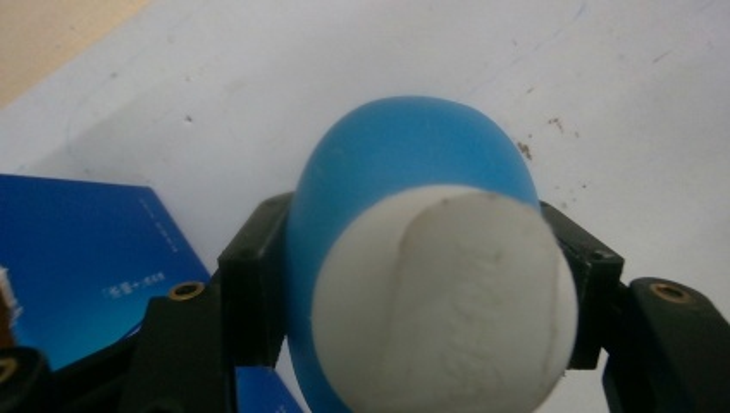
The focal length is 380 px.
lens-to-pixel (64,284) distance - 6.7 inches.
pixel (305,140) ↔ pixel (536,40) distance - 7.8 inches.
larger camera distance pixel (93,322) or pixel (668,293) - Pixel (93,322).
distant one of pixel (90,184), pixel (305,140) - Pixel (305,140).
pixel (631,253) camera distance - 11.6 inches.
